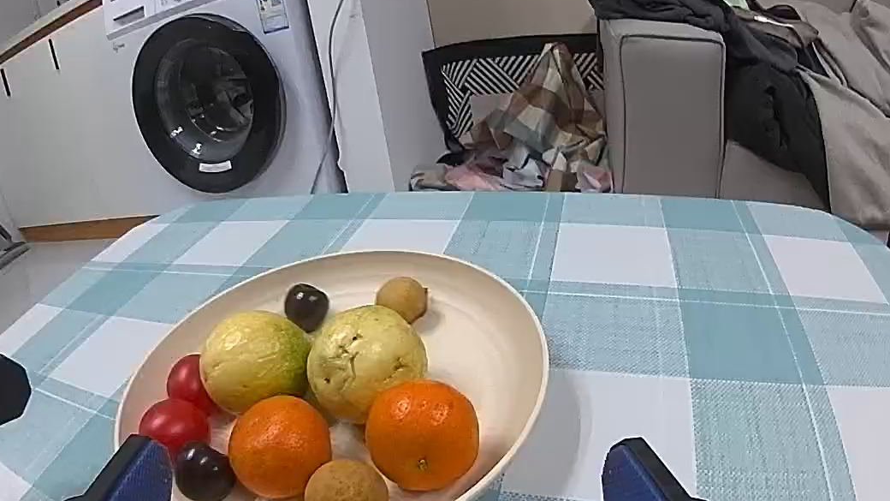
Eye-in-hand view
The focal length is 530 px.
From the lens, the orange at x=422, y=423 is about 17.0cm away.
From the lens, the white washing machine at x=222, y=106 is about 142.8cm away.
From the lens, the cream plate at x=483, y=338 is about 25.2cm away.
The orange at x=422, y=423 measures 3.9cm across.
